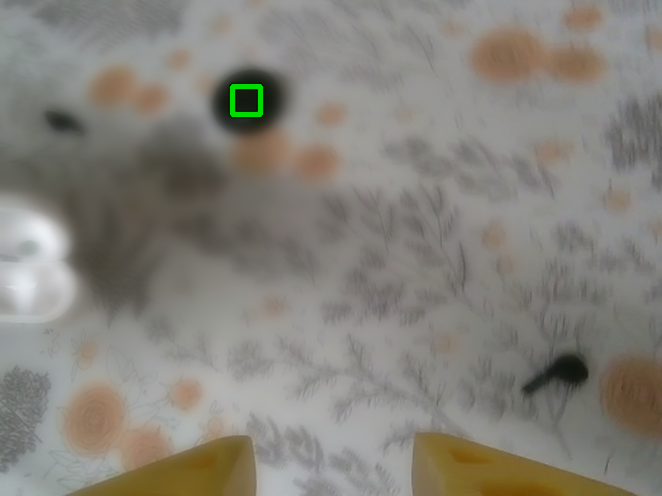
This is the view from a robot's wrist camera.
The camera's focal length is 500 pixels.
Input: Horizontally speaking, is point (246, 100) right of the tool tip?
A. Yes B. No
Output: B
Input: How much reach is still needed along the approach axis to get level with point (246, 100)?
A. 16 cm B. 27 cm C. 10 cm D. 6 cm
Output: B
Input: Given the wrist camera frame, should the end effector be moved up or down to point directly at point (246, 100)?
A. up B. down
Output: A
